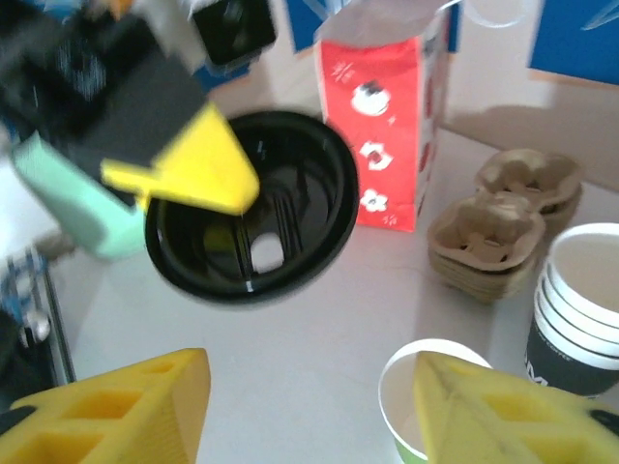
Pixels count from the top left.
If fog creeps into the image from the bottom edge, which of the round black plastic lid or the lidless green-sided paper cup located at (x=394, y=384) is swallowed first?

the lidless green-sided paper cup

Suppose the round black plastic lid gets packed so it sits right over the lidless green-sided paper cup. In the photo, does the round black plastic lid move right or left?

right

Switching this landscape shot to portrait by rotating it 90 degrees to the left, is the lidless green-sided paper cup above or below the round black plastic lid?

above

If the picture were mirrored top-to-bottom, would the round black plastic lid then sit nearer the bottom edge than the lidless green-sided paper cup?

yes

Suppose a cable pulls the lidless green-sided paper cup and the round black plastic lid toward the lens at the same speed. Does the round black plastic lid arrive first?

yes

